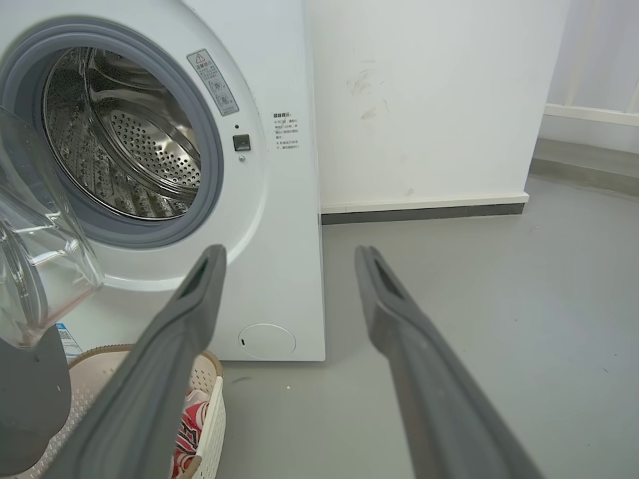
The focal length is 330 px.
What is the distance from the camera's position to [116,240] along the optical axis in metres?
0.533

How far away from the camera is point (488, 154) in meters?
1.068

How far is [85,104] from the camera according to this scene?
0.722 meters

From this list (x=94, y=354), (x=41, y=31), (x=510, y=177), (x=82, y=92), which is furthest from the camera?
(x=510, y=177)

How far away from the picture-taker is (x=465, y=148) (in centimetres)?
105.8

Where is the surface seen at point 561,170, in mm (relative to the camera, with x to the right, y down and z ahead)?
(995, -286, 1436)

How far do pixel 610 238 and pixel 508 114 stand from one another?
0.486 m

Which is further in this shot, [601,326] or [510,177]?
[510,177]

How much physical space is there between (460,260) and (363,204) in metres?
0.353

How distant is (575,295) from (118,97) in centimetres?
122.2

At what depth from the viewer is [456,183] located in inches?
44.00

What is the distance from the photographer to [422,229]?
3.724 ft

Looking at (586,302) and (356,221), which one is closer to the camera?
(586,302)

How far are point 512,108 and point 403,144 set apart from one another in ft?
1.038

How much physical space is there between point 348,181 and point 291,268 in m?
0.631

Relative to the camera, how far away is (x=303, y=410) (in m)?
0.625

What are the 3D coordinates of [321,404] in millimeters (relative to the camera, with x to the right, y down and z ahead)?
(3, 318, 634)

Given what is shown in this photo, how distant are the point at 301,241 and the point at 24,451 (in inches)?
15.20

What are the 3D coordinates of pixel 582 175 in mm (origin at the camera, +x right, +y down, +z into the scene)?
(1049, -255, 1393)

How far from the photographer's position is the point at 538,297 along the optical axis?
2.816 ft

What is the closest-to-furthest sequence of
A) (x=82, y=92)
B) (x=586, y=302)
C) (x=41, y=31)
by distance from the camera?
(x=41, y=31) < (x=82, y=92) < (x=586, y=302)

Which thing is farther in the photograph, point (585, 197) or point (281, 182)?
point (585, 197)

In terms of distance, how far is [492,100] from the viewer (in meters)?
0.985
